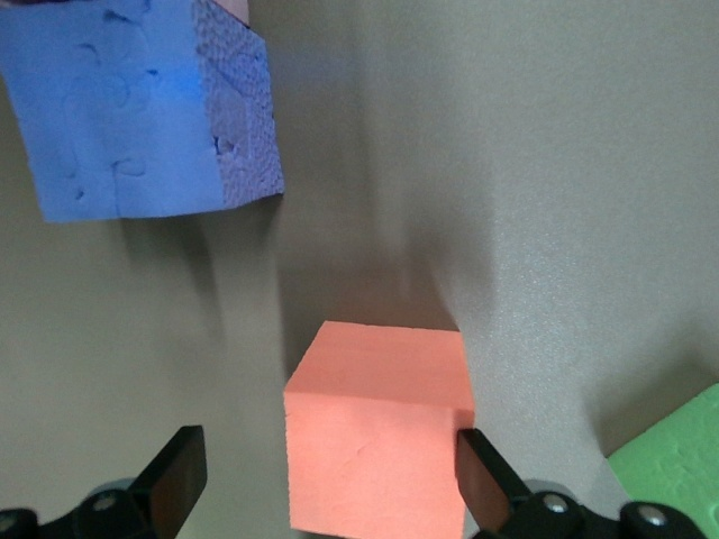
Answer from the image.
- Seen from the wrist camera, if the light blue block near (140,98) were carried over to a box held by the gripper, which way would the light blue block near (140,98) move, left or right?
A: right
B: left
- A
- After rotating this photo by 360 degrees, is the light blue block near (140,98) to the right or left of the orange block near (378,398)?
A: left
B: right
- A
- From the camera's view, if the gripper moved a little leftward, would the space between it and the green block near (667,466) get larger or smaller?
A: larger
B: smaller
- A
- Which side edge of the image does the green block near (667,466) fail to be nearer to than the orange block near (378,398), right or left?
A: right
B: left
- B
